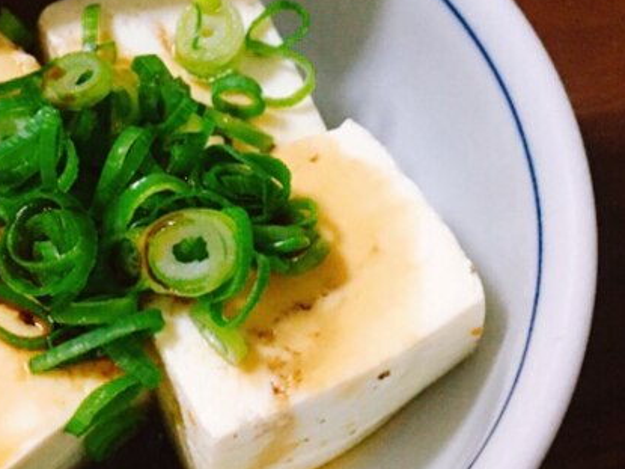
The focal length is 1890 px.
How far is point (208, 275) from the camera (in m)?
0.26
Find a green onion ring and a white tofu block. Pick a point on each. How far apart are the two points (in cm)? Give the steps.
Green onion ring: pixel (95, 340), depth ≈ 25.5 cm
White tofu block: pixel (324, 329), depth ≈ 25.9 cm
Difference in the image plane ≈ 3.1 cm
Depth difference = 25.9 − 25.5 = 0.4 cm
Total distance = √(difference in the image plane² + depth difference²) = √(3.1² + 0.4²) = 3.1 cm
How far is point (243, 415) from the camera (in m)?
0.25
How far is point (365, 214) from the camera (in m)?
0.27
